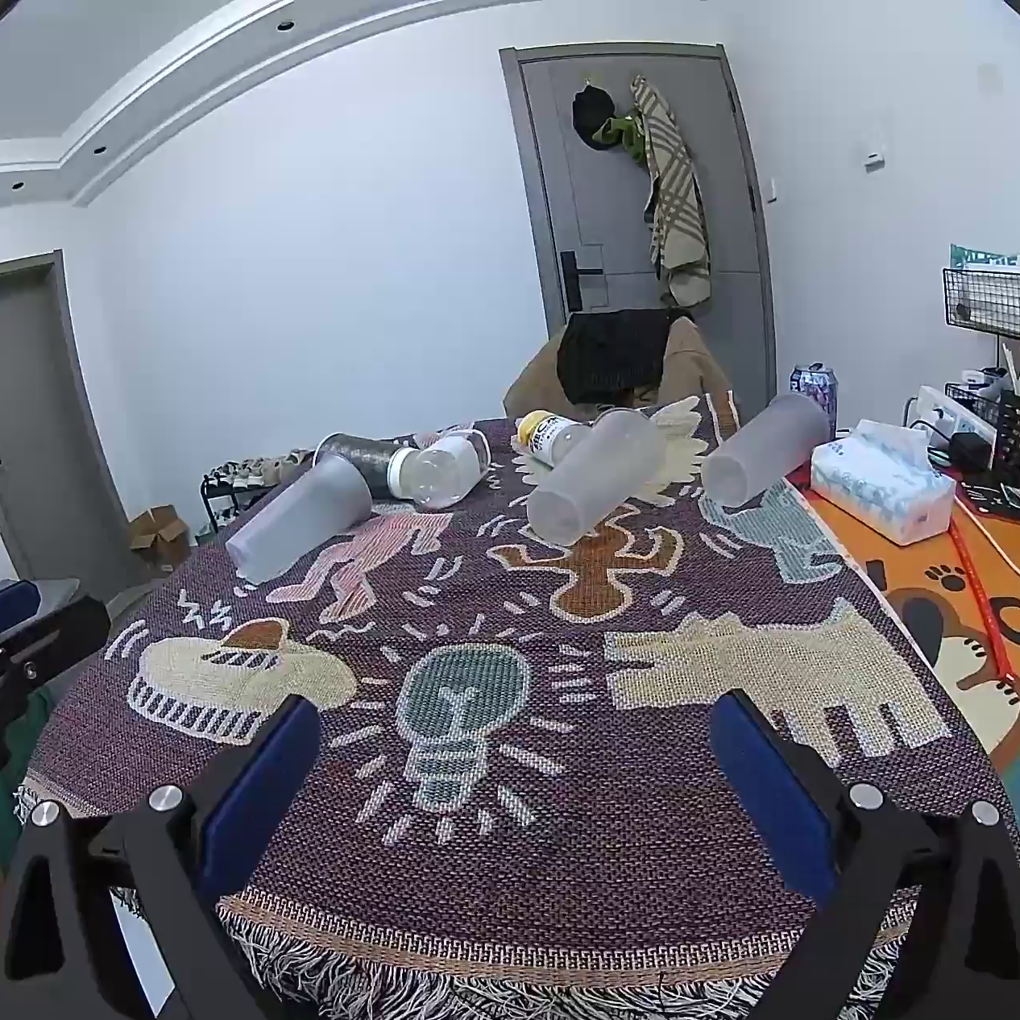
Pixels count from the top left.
From the lens, the patterned woven cloth at (x=520, y=848) is about 189 millimeters away.
The frosted grey plastic cup at (x=623, y=452) lies at roughly 451 millimeters from the camera.
Side to side, the width of the frosted grey plastic cup at (x=623, y=452) is about 63 millimeters.
